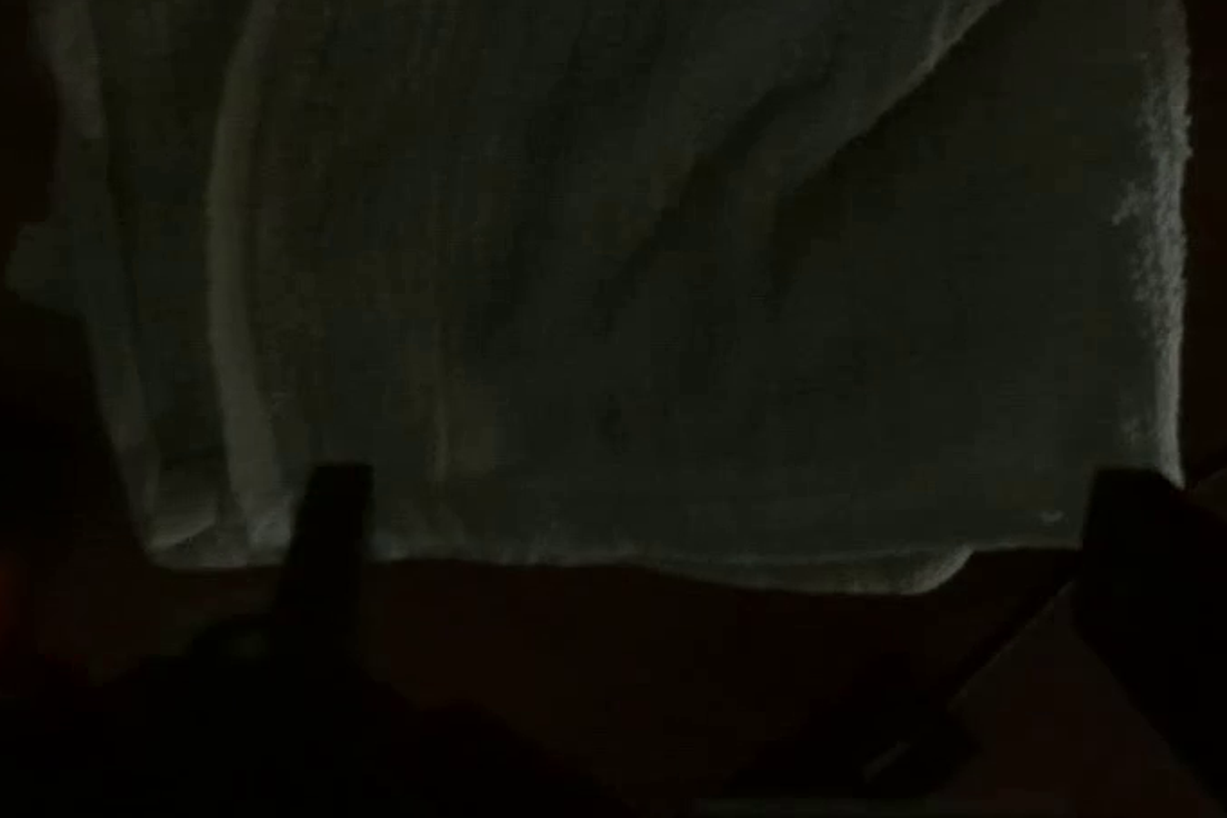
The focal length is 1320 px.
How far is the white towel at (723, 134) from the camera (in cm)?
23.9
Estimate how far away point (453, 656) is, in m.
0.292
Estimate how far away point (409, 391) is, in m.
0.251
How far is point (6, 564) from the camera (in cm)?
27.1
